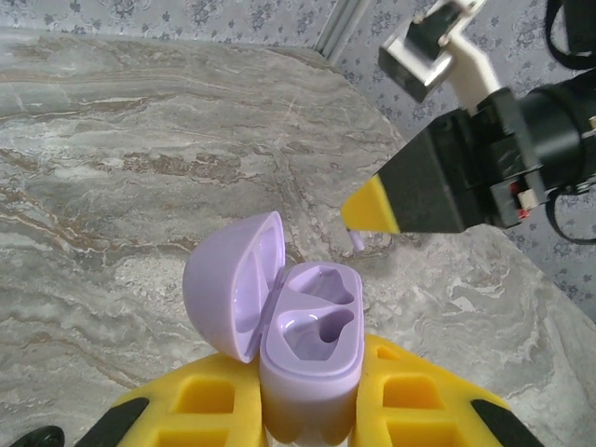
Is the surface at (183, 392) less than 3 cm out from the lens? (Y/N)

N

At what distance from the camera does the charging case at pixel (309, 349) appear?

The charging case at pixel (309, 349) sits about 7.5 cm away.

Looking at this photo, what's the depth of the surface at (234, 310)?

About 6.4 cm.

need distance the surface at (62, 48) to the surface at (469, 152)

It's about 42.8 cm.

Estimate depth: the surface at (469, 152).

19.1 cm from the camera.

Length of the straight line joining the surface at (115, 87) and the charging case at pixel (309, 349)?

About 41.4 cm.

Need to know the nearer one: the surface at (62, 48) or the surface at (516, 260).

The surface at (62, 48) is nearer.

Which is at a greater distance from the camera, the surface at (35, 311) or the surface at (115, 87)?

The surface at (115, 87).

